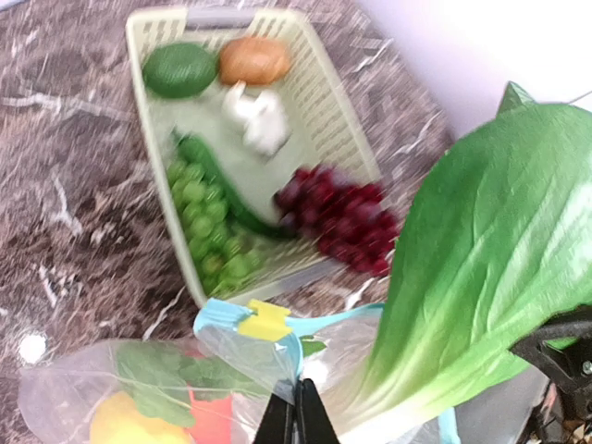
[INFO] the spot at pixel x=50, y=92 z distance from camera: 26.4 cm
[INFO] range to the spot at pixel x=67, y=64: 27.7 cm
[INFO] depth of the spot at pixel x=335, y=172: 27.1 cm
